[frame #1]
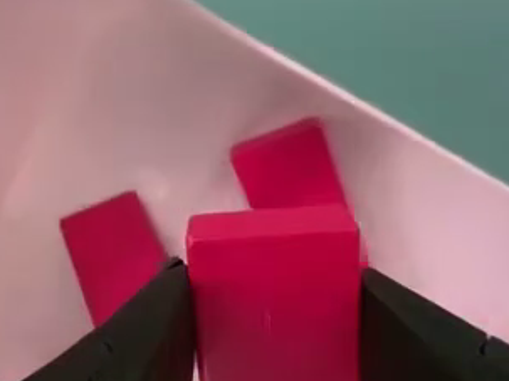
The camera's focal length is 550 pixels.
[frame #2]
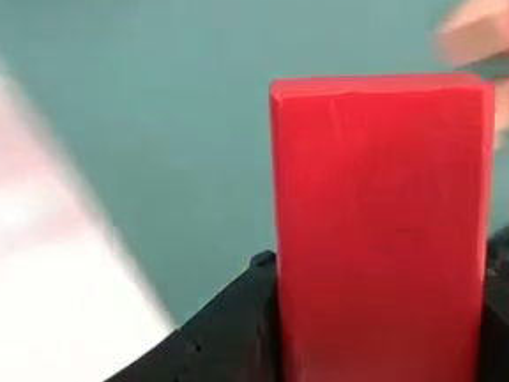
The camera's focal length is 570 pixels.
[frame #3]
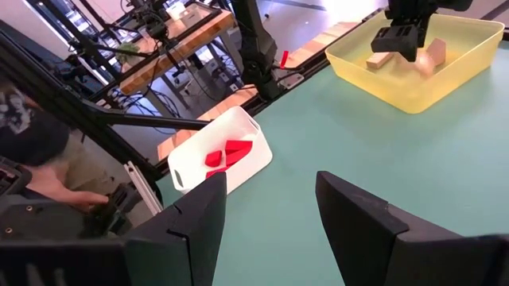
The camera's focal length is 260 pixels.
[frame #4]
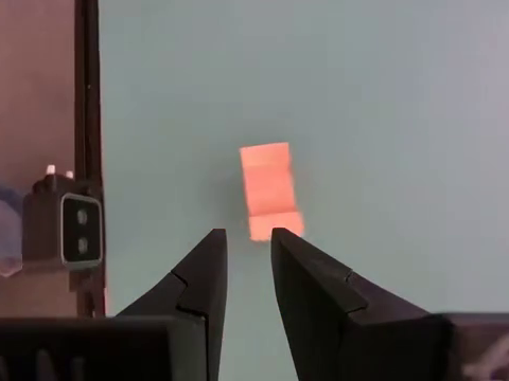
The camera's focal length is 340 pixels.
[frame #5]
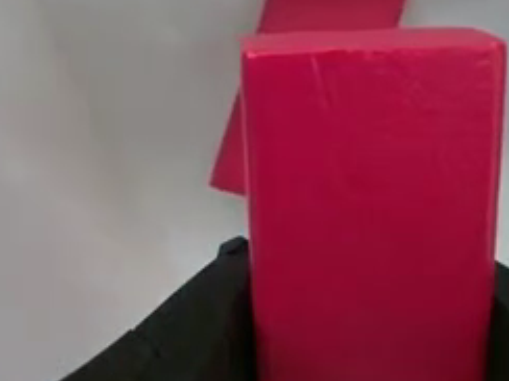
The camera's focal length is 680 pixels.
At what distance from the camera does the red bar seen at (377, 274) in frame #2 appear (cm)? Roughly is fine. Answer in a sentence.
The red bar seen at (377, 274) in frame #2 sits about 8 centimeters away.
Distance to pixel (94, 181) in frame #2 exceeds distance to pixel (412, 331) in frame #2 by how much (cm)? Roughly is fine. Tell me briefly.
Just about 21 centimeters.
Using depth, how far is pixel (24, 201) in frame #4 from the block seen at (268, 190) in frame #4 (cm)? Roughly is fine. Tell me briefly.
roughly 15 centimeters
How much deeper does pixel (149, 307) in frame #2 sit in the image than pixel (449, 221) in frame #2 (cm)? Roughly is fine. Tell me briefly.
By about 26 centimeters.
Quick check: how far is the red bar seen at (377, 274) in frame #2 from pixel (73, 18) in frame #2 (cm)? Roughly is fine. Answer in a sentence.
That's roughly 21 centimeters.
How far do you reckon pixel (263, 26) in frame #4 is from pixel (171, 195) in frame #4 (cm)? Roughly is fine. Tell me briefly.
approx 15 centimeters
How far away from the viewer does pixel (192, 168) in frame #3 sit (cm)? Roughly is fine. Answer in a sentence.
Its depth is about 58 centimeters.
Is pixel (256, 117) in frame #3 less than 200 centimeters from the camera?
Yes
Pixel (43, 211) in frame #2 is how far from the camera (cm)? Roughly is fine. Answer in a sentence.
It's about 28 centimeters away.
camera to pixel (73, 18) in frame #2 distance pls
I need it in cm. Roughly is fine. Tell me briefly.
Roughly 25 centimeters.
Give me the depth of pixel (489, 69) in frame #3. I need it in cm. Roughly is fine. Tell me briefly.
Maybe 44 centimeters.
